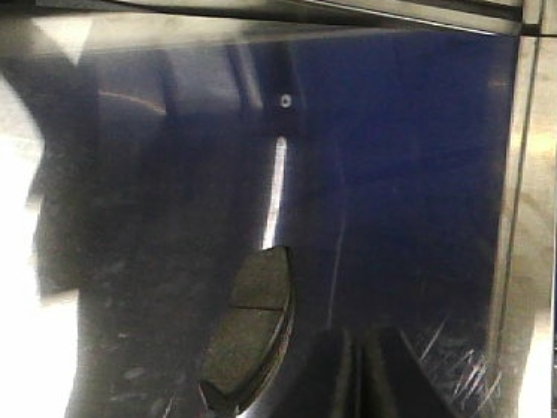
1. Where along the depth axis is the spot at (342, 382), counting from the camera?
[1] 10 centimeters
[2] 15 centimeters
1
2. Please report the distance between the lens and the spot at (324, 354).
[1] 11 centimeters
[2] 5 centimeters
[3] 3 centimeters
1
3. distance from camera to the spot at (265, 112)?
[1] 117 centimeters
[2] 57 centimeters
2
4. I want to know how far the spot at (227, 327) is from the camera.
[1] 40 centimeters
[2] 60 centimeters
1
